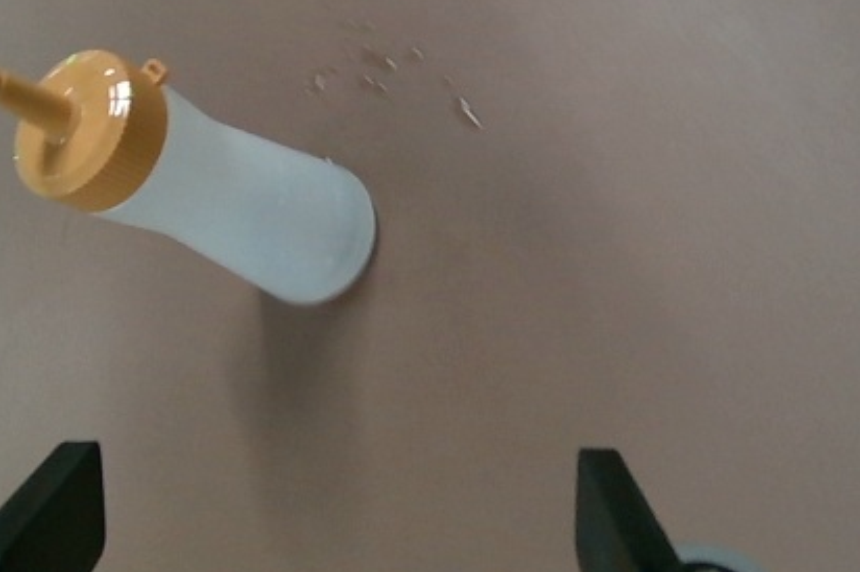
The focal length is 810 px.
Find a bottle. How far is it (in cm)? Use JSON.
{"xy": [113, 145], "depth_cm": 25.6}
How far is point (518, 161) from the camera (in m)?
0.37
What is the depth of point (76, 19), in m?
0.54
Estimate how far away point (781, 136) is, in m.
0.32
